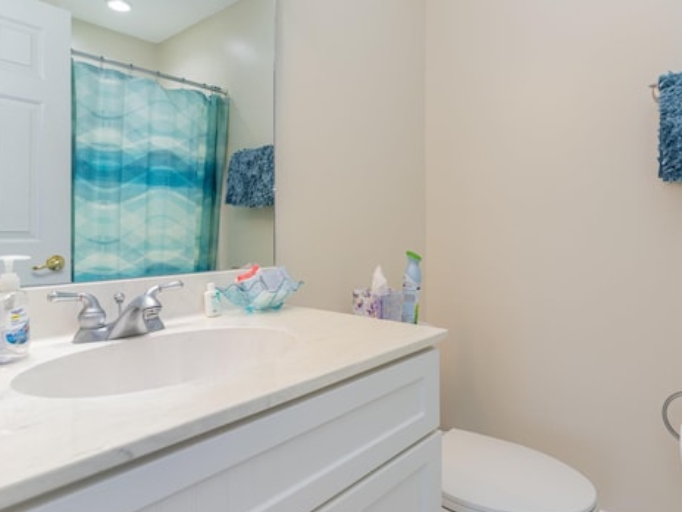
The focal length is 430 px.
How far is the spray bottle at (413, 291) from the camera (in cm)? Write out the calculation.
Edge pixels: (414, 251), (409, 322)
Physical size ~ 23.8 cm
Size in pixels = sqrt((414 - 409)**2 + (322 - 251)**2) = 71 px
Distance = focal length * physical size / size in pixels = 430 * 23.8 / 71 = 144.1 cm
